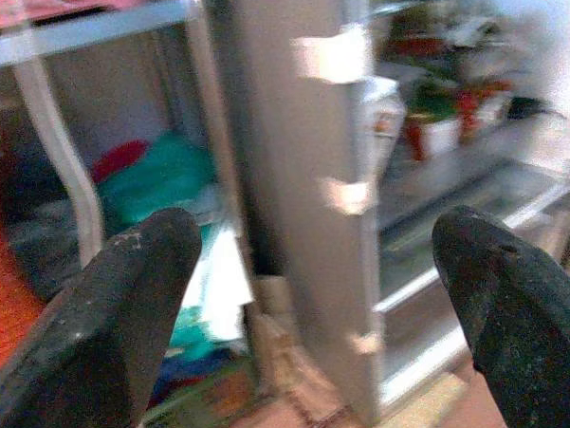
### Estimate how far the surface at (178,238) lies from the surface at (294,406) in the physical scene. Give it in centimeters.
85.4

### Can you tell me which is farther away, the surface at (509,43) or the surface at (294,406)?
surface at (294,406)

### How far away does the surface at (476,268) sit from the point where this was shot in centimeters?
7.8

### How far does the camera sit from the surface at (445,367) in centimeters?
78.7

### Judging from the image, how far is the surface at (445,367) from the surface at (295,23) in centimeters?
72.8

### Could you work out the distance between the surface at (271,301) and the surface at (509,43) in centimeters?
65.6

### Could you estimate how far the surface at (178,238) is from the camera in centimeters?
8.9

